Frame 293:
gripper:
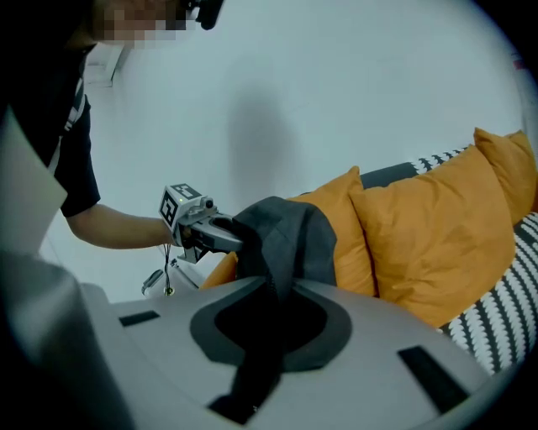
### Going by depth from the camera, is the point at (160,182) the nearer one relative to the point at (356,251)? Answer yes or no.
no

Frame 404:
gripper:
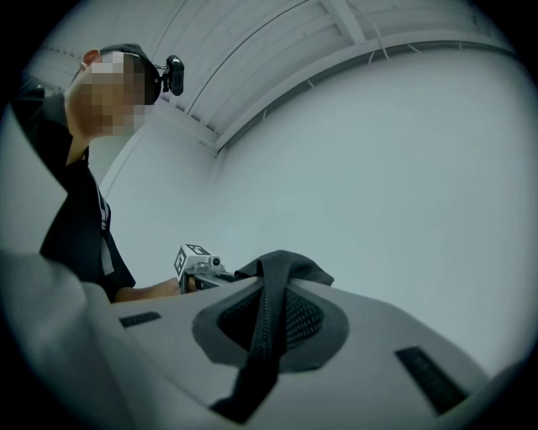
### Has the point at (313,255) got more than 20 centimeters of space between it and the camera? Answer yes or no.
yes

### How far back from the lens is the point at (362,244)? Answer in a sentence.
Relative to the camera, the point at (362,244) sits at a depth of 34.4 centimeters.

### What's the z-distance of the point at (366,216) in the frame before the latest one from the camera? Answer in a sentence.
The camera depth at the point at (366,216) in the frame before the latest one is 24.2 centimeters.

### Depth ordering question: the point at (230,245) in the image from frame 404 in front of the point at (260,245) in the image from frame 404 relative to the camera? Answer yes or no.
no

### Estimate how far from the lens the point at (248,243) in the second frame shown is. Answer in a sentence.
Relative to the camera, the point at (248,243) in the second frame shown sits at a depth of 66.1 centimeters.

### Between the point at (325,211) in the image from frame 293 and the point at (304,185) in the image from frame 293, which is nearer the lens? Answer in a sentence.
Between the point at (304,185) in the image from frame 293 and the point at (325,211) in the image from frame 293, the one more in the foreground is the point at (325,211) in the image from frame 293.

